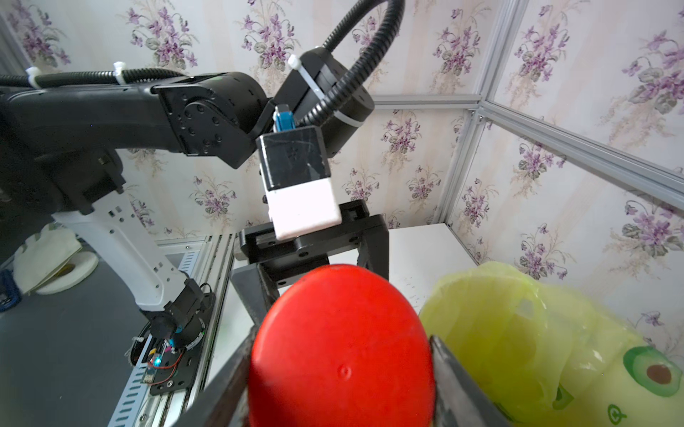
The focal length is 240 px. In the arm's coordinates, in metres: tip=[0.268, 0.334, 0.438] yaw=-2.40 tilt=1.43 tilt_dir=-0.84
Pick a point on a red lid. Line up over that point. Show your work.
Red lid: pixel (340, 368)
Going straight down, the gripper lands at: (345, 348)
Error right in the image ≈ -0.003 m
Error up in the image ≈ -0.014 m
Image right, in the arm's axes = (cos(yaw), sin(yaw)) = (cos(-2.40), sin(-2.40)) = (-0.737, -0.675)
Image up, in the arm's axes = (-sin(yaw), cos(yaw)) = (0.675, -0.737)
Move = error right × image right + error up × image up = -0.003 × (-0.737, -0.675) + (-0.014) × (0.675, -0.737) = (-0.007, 0.012) m
Target = tip + move = (0.268, 0.334) + (-0.007, 0.012) = (0.261, 0.346) m
Length of the move = √((-0.007)² + 0.012²) = 0.014 m
Lined up before the move (within 0.02 m)? 0.014 < 0.02, so yes
